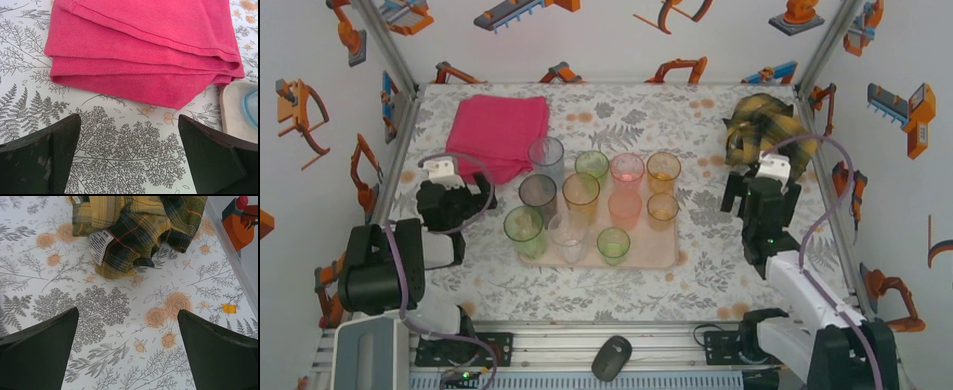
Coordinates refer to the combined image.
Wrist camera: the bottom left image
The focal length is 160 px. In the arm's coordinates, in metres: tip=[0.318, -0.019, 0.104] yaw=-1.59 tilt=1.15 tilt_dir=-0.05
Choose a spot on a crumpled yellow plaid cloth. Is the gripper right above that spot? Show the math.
Crumpled yellow plaid cloth: pixel (137, 224)
Where the gripper would land: (125, 322)
Gap right in the image ≈ 0.013 m
Gap up in the image ≈ 0.120 m
Image right, in the arm's axes = (cos(yaw), sin(yaw)) = (cos(-1.59), sin(-1.59)) = (-0.019, -1.000)
Image up, in the arm's axes = (-sin(yaw), cos(yaw)) = (1.000, -0.019)
Move = gap right * image right + gap up * image up = 0.013 * (-0.019, -1.000) + 0.120 * (1.000, -0.019) = (0.120, -0.015) m
New position = tip + move = (0.318, -0.019) + (0.120, -0.015) = (0.438, -0.034) m
Length of the move = sqrt(0.120^2 + (-0.015)^2) = 0.121 m
Lined up (within 0.02 m)? 0.121 >= 0.02, so no
